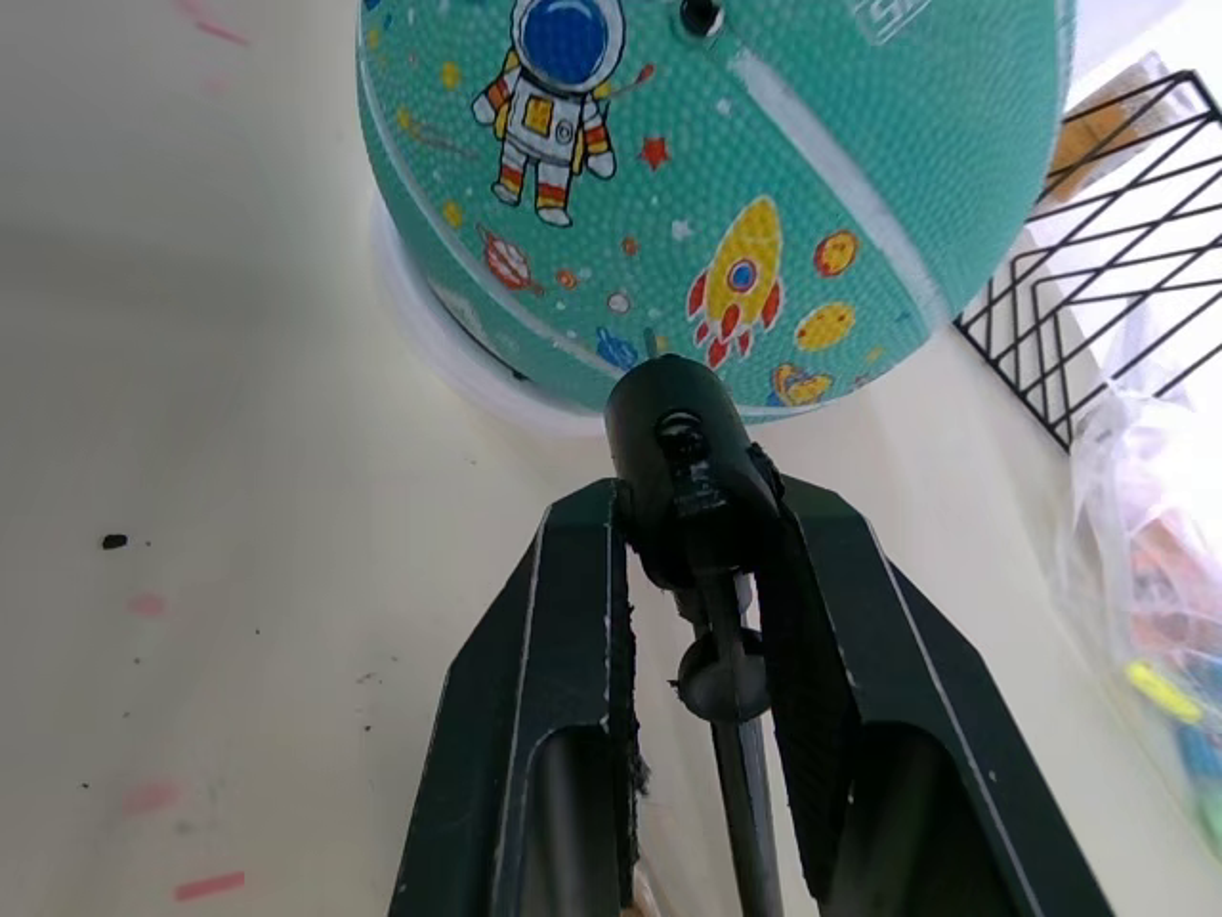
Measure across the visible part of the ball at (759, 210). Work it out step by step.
Actual span ≈ 13.4 cm
Endpoints: (390, 210), (1028, 210)
Span in pixels = 1028 − 390 = 638 px
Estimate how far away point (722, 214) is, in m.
0.129
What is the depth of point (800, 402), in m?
0.169
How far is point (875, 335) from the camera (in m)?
0.154
